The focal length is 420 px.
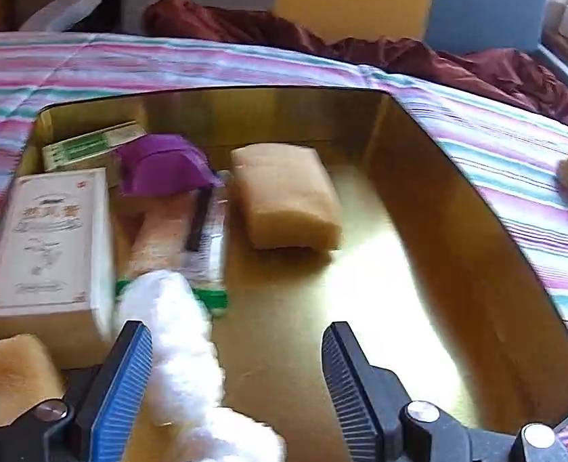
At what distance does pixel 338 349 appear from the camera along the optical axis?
10.0 centimetres

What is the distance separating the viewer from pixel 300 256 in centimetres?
25.3

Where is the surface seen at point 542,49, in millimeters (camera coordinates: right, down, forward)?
(743, -493, 925)

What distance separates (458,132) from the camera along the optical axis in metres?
0.405

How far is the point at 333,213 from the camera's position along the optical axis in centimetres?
24.0

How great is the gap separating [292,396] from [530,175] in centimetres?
35.0

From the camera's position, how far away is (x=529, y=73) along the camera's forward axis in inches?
25.63

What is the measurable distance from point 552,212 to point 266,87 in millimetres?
292

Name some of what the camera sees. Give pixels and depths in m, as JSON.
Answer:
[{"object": "gold metal tray", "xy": [535, 288], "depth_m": 0.198}]

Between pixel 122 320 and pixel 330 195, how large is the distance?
139 mm

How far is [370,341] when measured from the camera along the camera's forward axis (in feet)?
0.719

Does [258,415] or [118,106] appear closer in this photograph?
[258,415]

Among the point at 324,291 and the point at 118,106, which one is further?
the point at 118,106

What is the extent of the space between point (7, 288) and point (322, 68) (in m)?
0.404

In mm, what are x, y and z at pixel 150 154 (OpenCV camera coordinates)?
(-74, -43, 220)

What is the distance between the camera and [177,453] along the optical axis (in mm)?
133

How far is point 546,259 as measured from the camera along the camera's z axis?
292 millimetres
